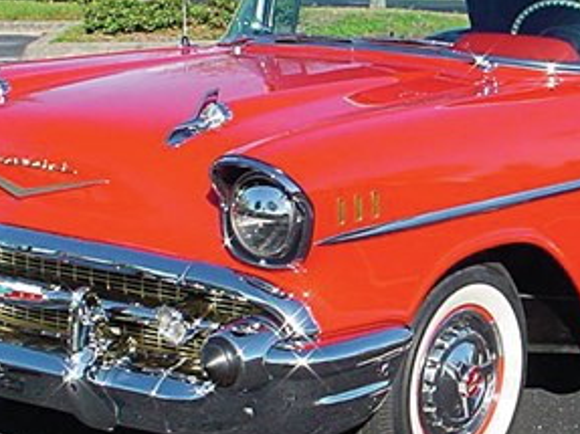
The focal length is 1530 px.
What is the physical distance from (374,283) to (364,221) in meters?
0.16

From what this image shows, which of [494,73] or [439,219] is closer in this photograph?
[439,219]

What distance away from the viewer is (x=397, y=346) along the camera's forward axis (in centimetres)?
372

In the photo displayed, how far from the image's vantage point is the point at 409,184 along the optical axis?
12.4 ft

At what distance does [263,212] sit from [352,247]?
9.4 inches

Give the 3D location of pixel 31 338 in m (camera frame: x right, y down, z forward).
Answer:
(-0.66, 0.31, 3.96)

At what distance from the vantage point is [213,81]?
4.52m

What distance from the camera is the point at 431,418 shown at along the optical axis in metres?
4.00

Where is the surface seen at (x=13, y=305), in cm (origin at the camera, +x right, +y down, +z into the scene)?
(-70, 23, 398)

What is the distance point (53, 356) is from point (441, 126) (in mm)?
1145

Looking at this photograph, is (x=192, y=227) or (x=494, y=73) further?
(x=494, y=73)

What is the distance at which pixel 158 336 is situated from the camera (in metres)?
3.72

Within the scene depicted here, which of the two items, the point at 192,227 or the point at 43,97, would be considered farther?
the point at 43,97

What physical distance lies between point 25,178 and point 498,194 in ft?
4.02

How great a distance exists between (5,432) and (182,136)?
4.32 feet

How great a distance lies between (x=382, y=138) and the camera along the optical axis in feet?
12.5

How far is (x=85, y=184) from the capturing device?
390cm

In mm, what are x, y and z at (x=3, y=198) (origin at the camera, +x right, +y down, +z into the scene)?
(-742, -48, 4043)

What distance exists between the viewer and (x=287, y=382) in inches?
140

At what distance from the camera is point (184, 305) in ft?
12.1

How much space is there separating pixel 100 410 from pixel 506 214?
1.16 meters
